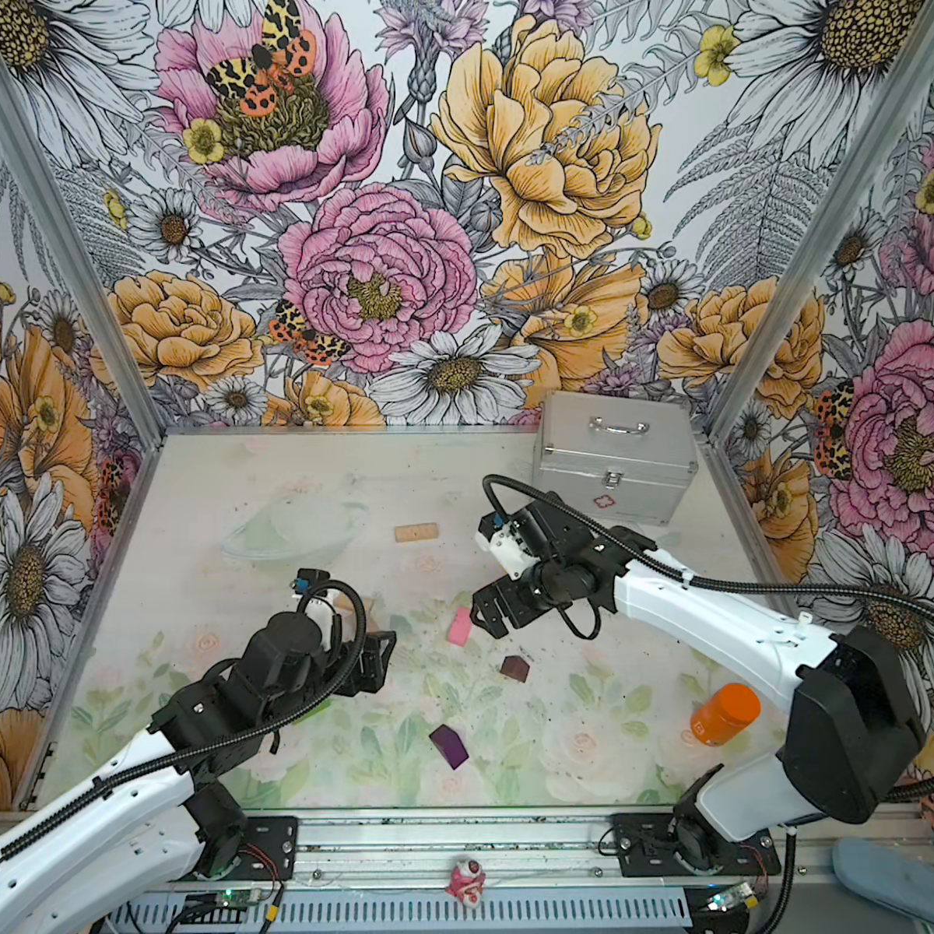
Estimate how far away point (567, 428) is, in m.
1.03
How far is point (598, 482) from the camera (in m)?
1.03
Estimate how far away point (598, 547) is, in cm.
61.9
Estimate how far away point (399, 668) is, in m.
0.91
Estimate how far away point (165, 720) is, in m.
0.54
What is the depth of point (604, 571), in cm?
59.3
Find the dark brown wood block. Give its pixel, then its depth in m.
(514, 665), 0.895 m
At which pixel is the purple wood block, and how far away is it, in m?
(448, 743), 0.833 m
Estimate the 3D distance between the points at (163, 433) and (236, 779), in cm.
74.8
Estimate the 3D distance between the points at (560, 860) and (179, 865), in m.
0.46
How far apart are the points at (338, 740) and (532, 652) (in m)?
0.32
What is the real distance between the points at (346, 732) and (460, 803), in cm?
18.4
